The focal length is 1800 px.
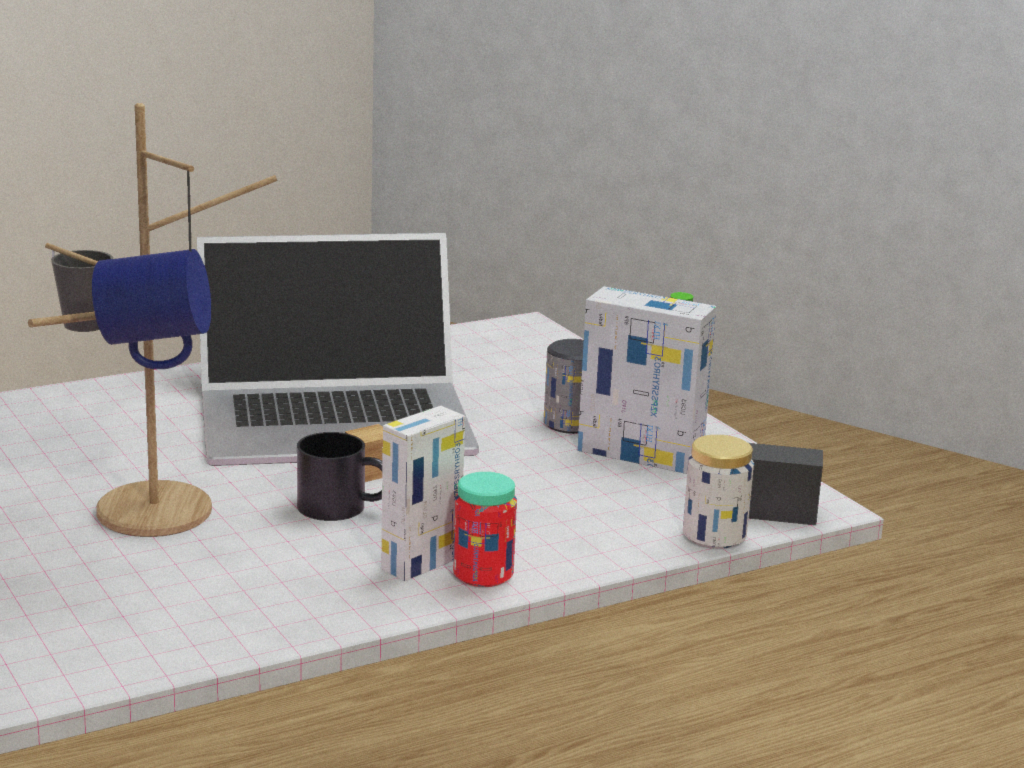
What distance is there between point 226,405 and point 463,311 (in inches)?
124.11

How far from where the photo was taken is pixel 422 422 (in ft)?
6.372

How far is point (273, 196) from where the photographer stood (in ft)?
17.020

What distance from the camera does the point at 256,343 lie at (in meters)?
2.456

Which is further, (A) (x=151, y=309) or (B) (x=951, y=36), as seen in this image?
(B) (x=951, y=36)

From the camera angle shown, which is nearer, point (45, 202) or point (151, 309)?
point (151, 309)

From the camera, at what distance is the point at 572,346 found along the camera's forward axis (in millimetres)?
2370

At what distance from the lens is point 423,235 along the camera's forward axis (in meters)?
2.513

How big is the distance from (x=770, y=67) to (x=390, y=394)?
2.575 metres

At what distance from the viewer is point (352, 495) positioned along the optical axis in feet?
6.904

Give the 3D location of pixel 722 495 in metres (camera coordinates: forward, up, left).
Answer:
(2.045, -0.127, -0.239)

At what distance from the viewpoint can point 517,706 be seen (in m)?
3.489

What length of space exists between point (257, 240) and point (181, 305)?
621 mm

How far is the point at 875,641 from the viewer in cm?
378.5

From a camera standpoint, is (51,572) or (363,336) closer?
(51,572)

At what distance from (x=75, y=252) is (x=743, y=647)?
207.1cm

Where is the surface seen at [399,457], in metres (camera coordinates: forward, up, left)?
(1.925, -0.079, 0.120)
